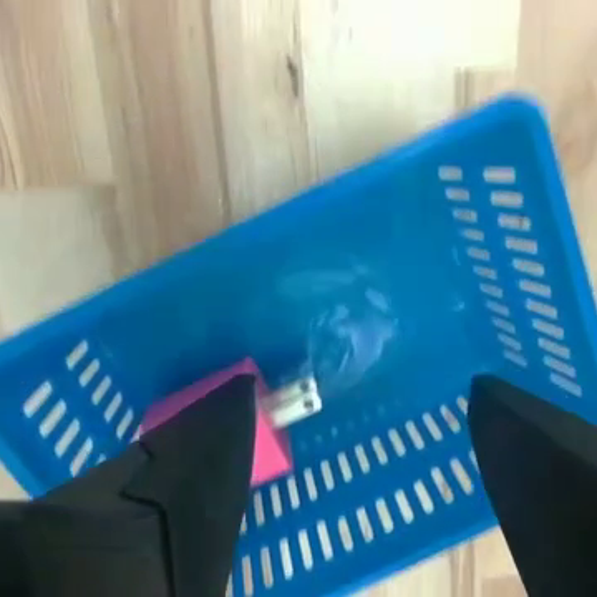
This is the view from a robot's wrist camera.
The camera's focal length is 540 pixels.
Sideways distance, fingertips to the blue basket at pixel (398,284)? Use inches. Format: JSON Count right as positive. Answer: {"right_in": 0.8}
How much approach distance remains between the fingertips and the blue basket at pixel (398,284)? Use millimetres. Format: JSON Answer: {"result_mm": 84}
